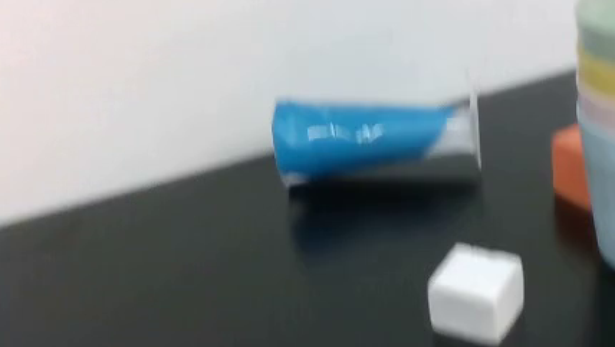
- To pick up the white cube at (x=479, y=282), how wide is it across?
- 0.048 m
- Of the two, the orange cube at (x=568, y=163) and the white cube at (x=479, y=282), which one is farther back?
- the orange cube
- Checking: how far is the orange cube at (x=568, y=163) from the white cube at (x=479, y=282)?
- 0.131 m
